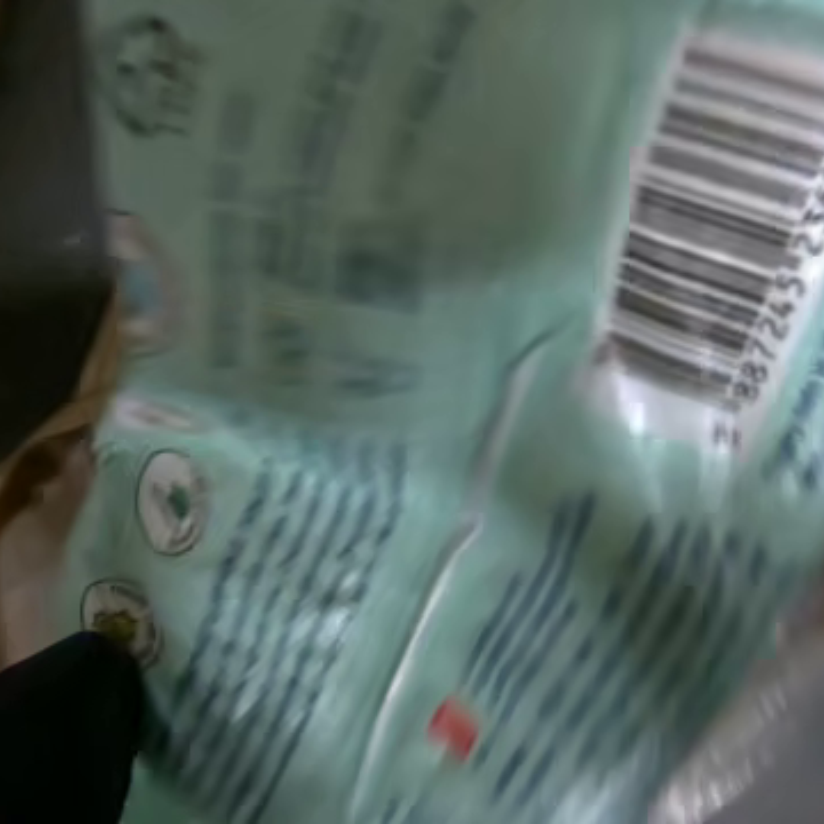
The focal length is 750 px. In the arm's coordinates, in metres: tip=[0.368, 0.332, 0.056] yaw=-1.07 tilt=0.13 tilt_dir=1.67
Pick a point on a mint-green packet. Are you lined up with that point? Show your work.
Mint-green packet: at (436, 436)
Going straight down, the gripper lands at: (478, 677)
Error right in the picture ~ -0.003 m
Error up in the picture ~ 0.038 m
Picture right, in the arm's axes = (cos(yaw), sin(yaw)) = (cos(-1.07), sin(-1.07)) = (0.480, -0.877)
Picture up, in the arm's axes = (-sin(yaw), cos(yaw)) = (0.877, 0.480)
Move = error right * picture right + error up * picture up = -0.003 * (0.480, -0.877) + 0.038 * (0.877, 0.480) = (0.032, 0.021) m
Goal = tip + move = (0.368, 0.332) + (0.032, 0.021) = (0.400, 0.353) m
Length of the move = sqrt(0.032**2 + 0.021**2) = 0.038 m
Lined up (within 0.02 m)? 0.038 >= 0.02, so no
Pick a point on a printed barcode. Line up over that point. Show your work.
Printed barcode: at (738, 225)
Going straight down, the gripper lands at: (478, 677)
Error right in the picture ~ 0.021 m
Error up in the picture ~ 0.060 m
Picture right, in the arm's axes = (cos(yaw), sin(yaw)) = (cos(-1.07), sin(-1.07)) = (0.480, -0.877)
Picture up, in the arm's axes = (-sin(yaw), cos(yaw)) = (0.877, 0.480)
Move = error right * picture right + error up * picture up = 0.021 * (0.480, -0.877) + 0.060 * (0.877, 0.480) = (0.063, 0.010) m
Goal = tip + move = (0.368, 0.332) + (0.063, 0.010) = (0.431, 0.342) m
Length of the move = sqrt(0.063**2 + 0.010**2) = 0.064 m
Lined up to begin with (within 0.02 m)? 0.064 >= 0.02, so no
